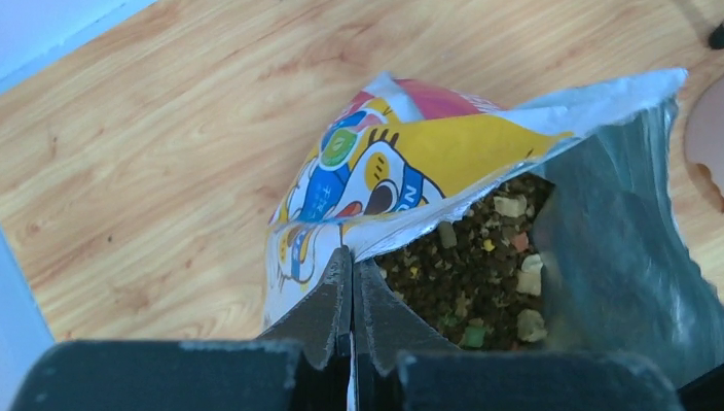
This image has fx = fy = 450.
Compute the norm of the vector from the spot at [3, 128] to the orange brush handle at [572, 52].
not in frame
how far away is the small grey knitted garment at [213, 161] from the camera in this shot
not in frame
